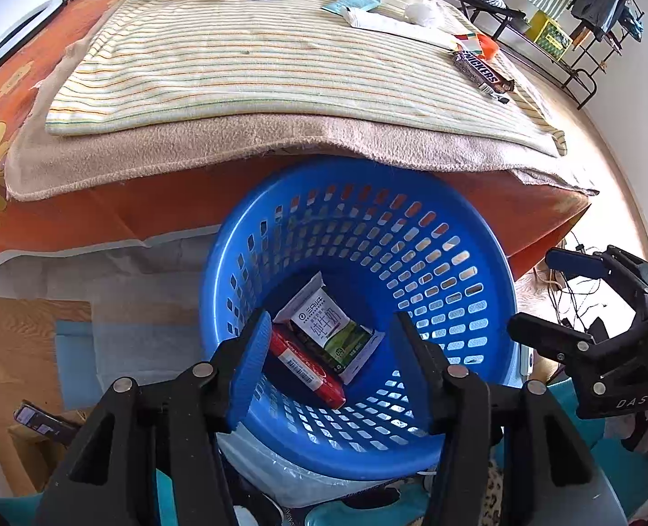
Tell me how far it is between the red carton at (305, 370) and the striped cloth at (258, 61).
approx. 30.3 centimeters
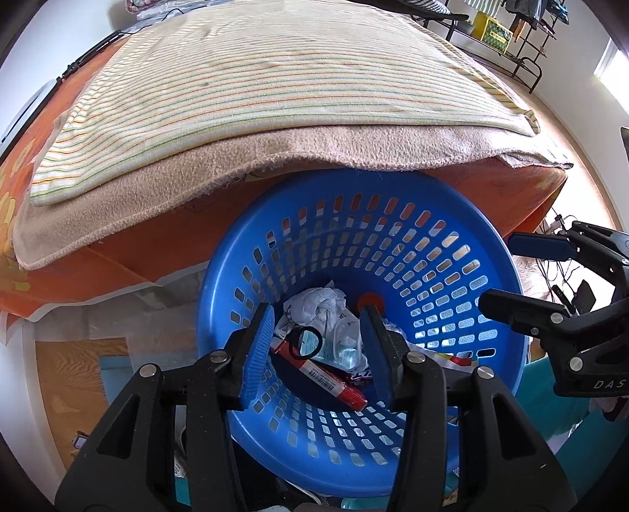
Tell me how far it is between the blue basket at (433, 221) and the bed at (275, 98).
approx. 17.1 centimeters
